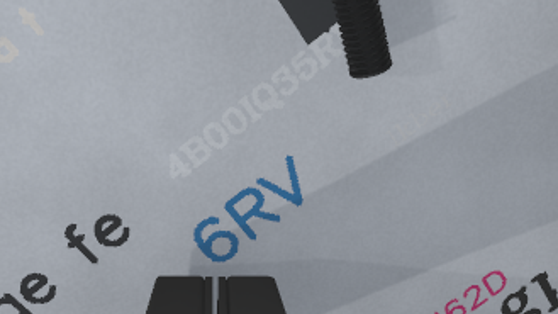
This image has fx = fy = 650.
Which has the larger distance to the camera, the spot at pixel (253, 82) or the spot at pixel (526, 299)? Answer in a sentence.
The spot at pixel (526, 299) is further.
Which is the more faraway one, the spot at pixel (128, 28) or the spot at pixel (326, 214)? Tell me briefly.
Looks like the spot at pixel (326, 214).
From the camera, how far is the spot at pixel (416, 48)? Answer in a sentence.
It's 132 millimetres away.
If you measured from the camera, how much farther would the spot at pixel (348, 153) be than the spot at pixel (21, 102)? Tell me briefly.
24 millimetres behind.
